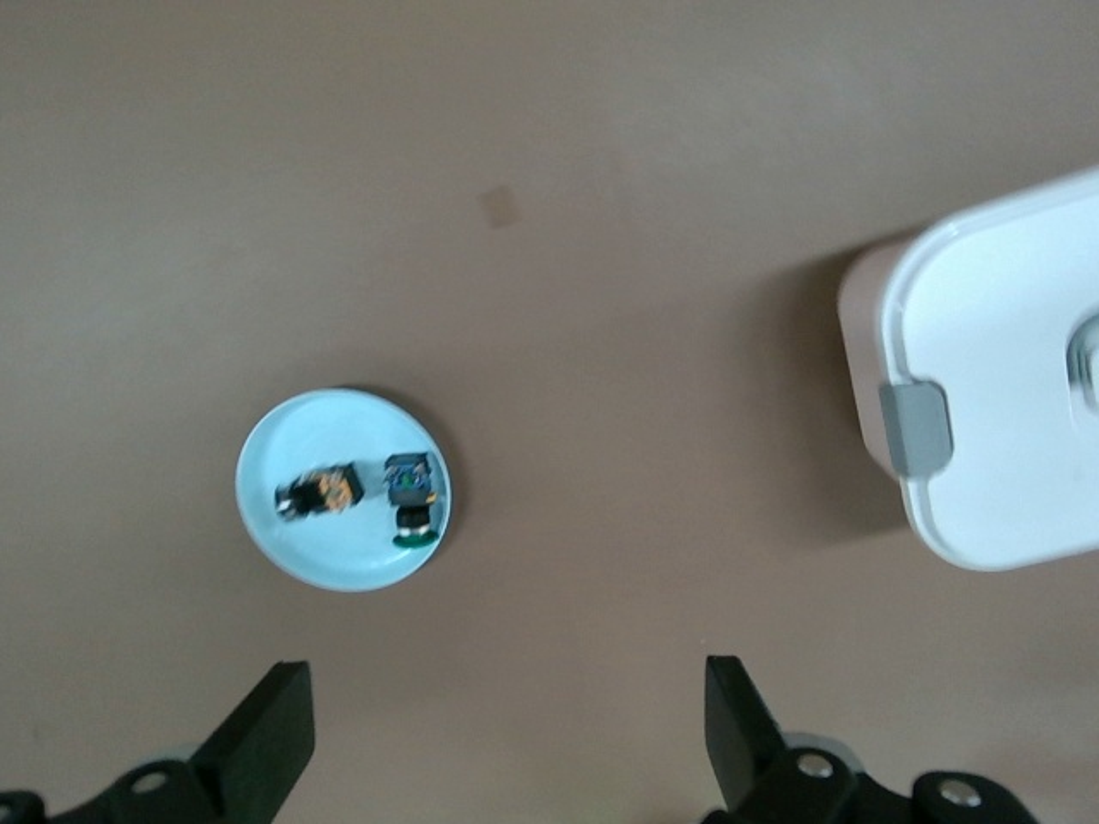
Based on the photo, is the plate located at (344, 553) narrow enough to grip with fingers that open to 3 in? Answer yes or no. No
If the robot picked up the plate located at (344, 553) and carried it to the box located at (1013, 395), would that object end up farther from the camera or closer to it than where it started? Closer
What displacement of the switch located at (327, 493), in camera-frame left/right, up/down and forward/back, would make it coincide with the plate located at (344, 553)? Right 0.0 in; down 2.3 in; forward 1.7 in
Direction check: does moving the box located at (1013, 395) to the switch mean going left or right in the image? Left
